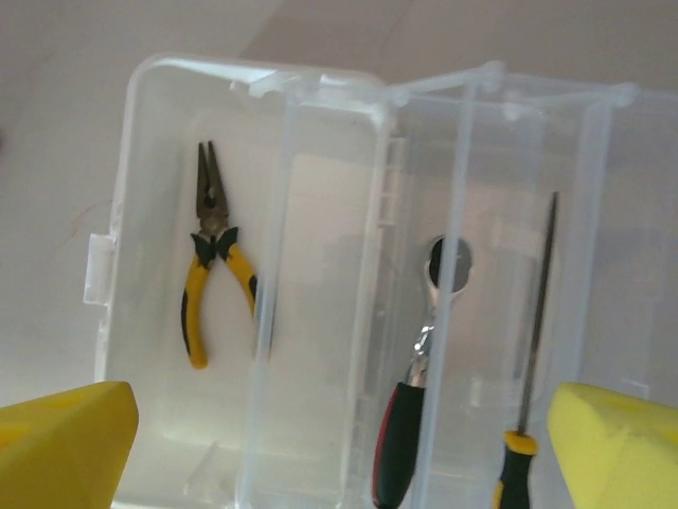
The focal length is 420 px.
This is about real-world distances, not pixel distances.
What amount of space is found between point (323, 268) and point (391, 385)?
98 mm

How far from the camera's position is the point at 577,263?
0.299 meters

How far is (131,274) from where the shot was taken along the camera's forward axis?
0.254 meters

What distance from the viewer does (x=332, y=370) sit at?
303mm

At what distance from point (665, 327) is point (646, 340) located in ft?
0.055

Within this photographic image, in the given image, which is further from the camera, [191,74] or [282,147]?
[282,147]

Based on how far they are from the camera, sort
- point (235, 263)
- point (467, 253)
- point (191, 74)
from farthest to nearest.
point (235, 263) > point (191, 74) > point (467, 253)

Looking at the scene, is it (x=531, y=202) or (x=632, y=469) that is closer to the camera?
(x=632, y=469)

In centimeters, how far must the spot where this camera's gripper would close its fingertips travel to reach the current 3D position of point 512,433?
12.7

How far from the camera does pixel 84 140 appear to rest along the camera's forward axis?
30.9 centimetres

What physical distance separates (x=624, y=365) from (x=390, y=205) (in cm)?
20.6

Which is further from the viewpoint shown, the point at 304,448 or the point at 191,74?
the point at 304,448

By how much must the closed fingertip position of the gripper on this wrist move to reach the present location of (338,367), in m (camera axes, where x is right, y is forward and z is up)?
(0.000, 0.209, -0.048)

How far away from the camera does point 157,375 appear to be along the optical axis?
30.8cm

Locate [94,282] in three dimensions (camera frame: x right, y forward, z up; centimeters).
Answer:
(-16.1, 27.5, -1.9)

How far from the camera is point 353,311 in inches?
11.86

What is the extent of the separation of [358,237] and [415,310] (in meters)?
0.067

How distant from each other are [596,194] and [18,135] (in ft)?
1.408

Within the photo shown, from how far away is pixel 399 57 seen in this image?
30.1 centimetres

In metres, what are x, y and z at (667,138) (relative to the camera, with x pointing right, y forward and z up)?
(0.237, 0.295, 0.083)

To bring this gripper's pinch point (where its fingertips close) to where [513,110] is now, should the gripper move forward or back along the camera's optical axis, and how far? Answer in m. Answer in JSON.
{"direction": "forward", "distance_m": 0.094}

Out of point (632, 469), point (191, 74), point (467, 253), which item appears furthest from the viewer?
point (191, 74)

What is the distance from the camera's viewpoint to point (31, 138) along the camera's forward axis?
0.311m

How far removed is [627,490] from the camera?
7.1 cm

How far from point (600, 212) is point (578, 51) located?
0.117 metres

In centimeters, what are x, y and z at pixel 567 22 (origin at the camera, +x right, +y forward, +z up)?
(16.6, 29.6, 16.6)

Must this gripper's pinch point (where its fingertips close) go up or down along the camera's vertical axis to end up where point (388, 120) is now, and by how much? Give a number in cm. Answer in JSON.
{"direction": "up", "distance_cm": 10.9}
